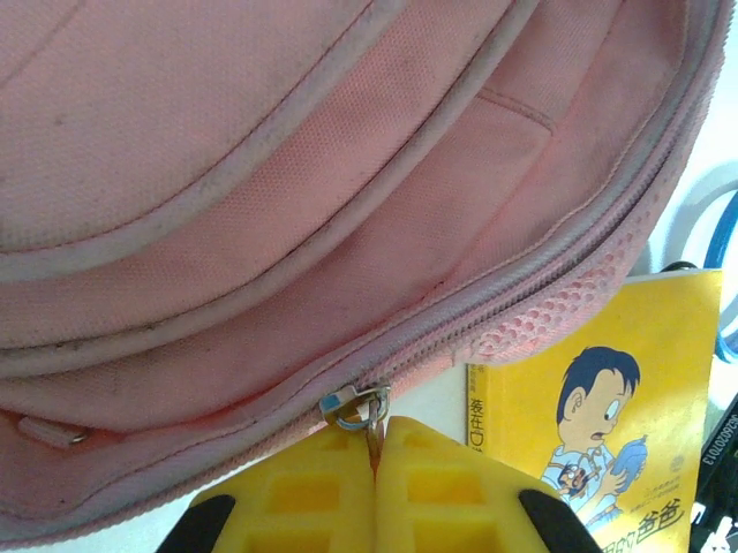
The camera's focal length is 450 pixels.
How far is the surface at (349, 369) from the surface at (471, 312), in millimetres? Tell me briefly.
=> Looks like 29 millimeters.
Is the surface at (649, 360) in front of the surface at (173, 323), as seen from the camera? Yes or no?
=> No
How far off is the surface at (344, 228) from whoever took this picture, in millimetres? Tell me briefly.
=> It's 98 millimeters away.
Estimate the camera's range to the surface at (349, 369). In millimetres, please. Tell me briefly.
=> Close to 91 millimeters.
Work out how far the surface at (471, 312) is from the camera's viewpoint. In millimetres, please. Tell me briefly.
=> It's about 98 millimeters away.
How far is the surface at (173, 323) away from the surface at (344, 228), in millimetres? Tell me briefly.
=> Approximately 40 millimeters.
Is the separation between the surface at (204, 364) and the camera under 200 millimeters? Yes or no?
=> Yes
